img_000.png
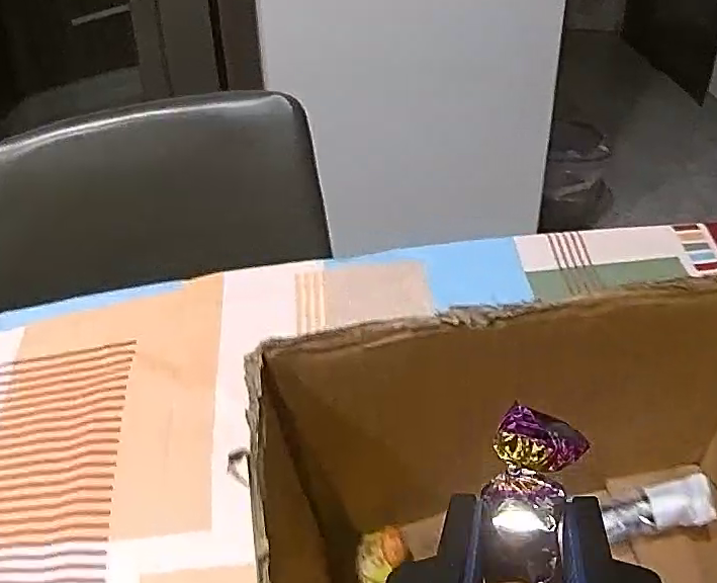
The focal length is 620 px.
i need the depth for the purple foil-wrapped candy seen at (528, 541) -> 4.0 inches
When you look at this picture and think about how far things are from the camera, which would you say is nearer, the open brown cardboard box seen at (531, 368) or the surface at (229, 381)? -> the open brown cardboard box seen at (531, 368)
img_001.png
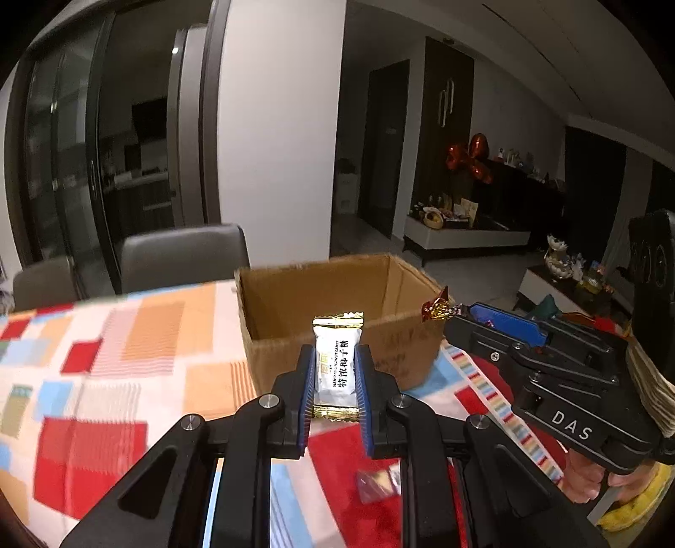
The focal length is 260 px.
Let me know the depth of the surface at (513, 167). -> 92.5 inches
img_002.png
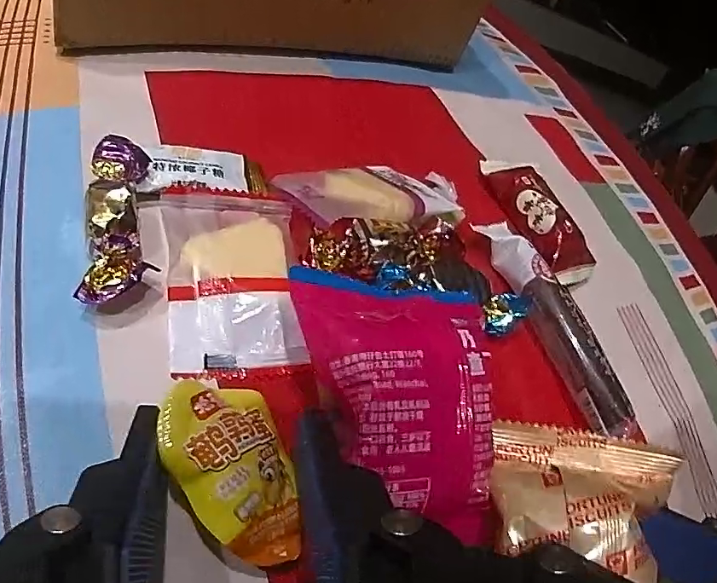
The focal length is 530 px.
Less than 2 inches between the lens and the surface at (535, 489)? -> no
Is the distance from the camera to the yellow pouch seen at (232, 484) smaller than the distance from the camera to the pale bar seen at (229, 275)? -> yes
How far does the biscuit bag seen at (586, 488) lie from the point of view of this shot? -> 4.8 inches
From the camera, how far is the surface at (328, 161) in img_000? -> 51.2 inches
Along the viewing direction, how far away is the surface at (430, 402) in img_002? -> 4.6 inches
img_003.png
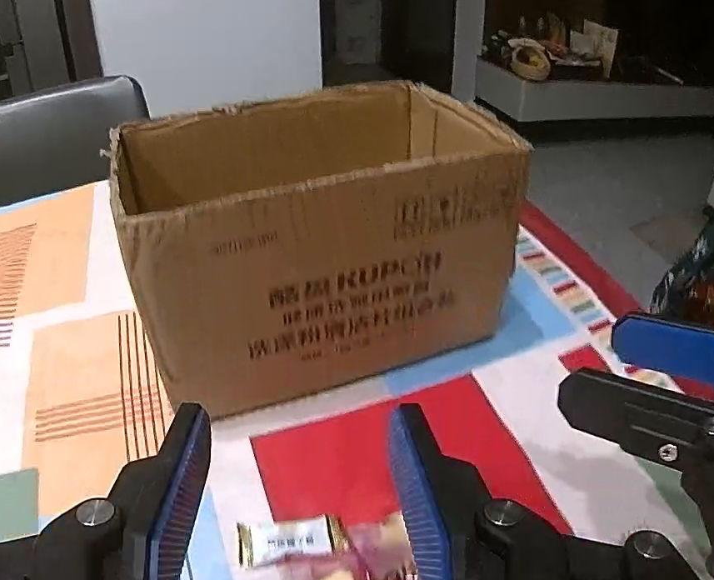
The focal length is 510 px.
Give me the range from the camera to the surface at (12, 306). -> 15.1 inches
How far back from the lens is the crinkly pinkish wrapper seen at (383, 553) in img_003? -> 9.2 inches
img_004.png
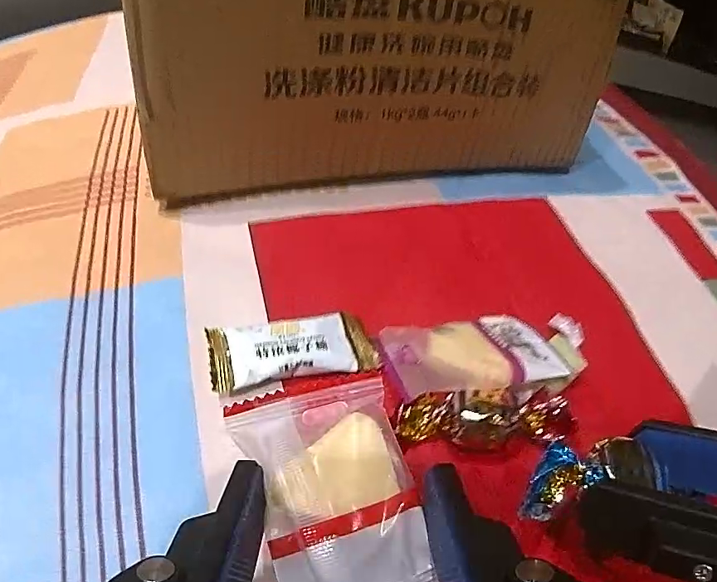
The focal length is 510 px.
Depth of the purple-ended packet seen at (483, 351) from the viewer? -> 6.4 inches
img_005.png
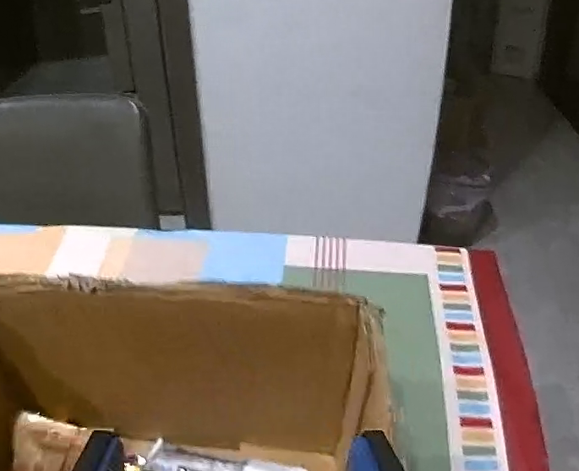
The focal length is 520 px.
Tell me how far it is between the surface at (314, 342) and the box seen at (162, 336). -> 3.1 inches
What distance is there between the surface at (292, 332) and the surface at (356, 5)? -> 39.8 inches
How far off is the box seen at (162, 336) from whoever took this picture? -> 10.4 inches
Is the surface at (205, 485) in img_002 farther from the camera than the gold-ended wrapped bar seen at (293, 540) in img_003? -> no
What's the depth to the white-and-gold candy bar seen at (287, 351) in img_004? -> 6.5 inches
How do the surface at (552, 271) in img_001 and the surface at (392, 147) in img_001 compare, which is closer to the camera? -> the surface at (552, 271) in img_001
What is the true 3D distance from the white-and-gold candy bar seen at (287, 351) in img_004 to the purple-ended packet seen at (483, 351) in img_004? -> 2.5 inches
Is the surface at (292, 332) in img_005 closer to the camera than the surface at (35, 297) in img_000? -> yes
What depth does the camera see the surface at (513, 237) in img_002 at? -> 7.6 inches
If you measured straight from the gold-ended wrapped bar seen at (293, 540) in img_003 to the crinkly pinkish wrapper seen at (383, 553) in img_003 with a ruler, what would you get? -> 1.9 inches
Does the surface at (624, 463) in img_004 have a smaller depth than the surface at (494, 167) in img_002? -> yes
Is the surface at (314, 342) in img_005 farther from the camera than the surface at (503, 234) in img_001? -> no
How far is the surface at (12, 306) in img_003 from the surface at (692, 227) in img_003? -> 92.8 inches
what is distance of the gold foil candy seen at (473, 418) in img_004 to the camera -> 5.7 inches
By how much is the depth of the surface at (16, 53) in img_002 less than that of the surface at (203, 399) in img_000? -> 8.6 inches
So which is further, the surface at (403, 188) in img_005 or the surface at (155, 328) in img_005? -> the surface at (403, 188) in img_005
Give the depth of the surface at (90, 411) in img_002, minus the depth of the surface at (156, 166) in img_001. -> -94.9 inches
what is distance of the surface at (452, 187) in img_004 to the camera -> 10.1 inches
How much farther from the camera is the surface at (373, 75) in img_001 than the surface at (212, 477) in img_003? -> 85.8 inches
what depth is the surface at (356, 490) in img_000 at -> 11.1 inches
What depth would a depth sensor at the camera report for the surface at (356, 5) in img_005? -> 42.5 inches
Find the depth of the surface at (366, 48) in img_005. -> 45.0 inches
